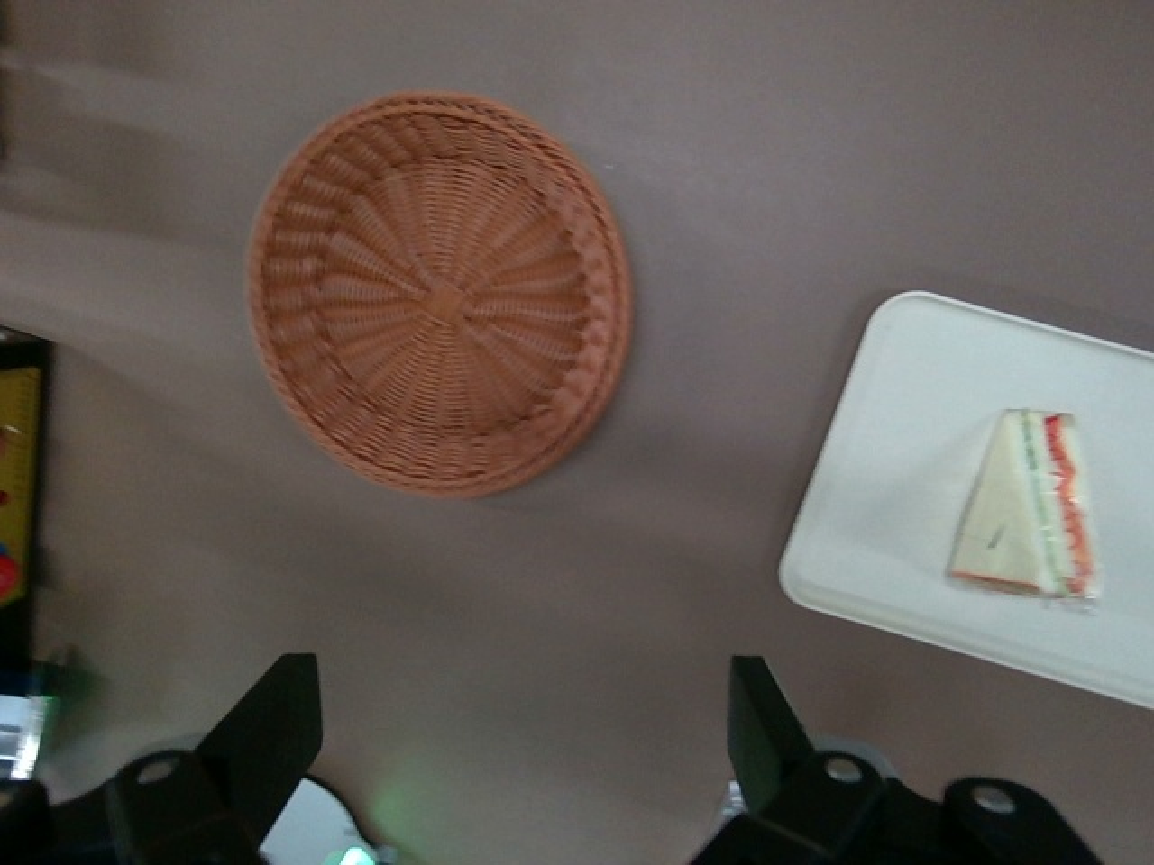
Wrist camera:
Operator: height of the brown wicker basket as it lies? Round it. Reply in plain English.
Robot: Its top is 0.06 m up.
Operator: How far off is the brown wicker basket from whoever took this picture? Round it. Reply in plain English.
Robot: Estimated at 0.55 m.
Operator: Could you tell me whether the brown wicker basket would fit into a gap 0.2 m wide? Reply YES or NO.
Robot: NO
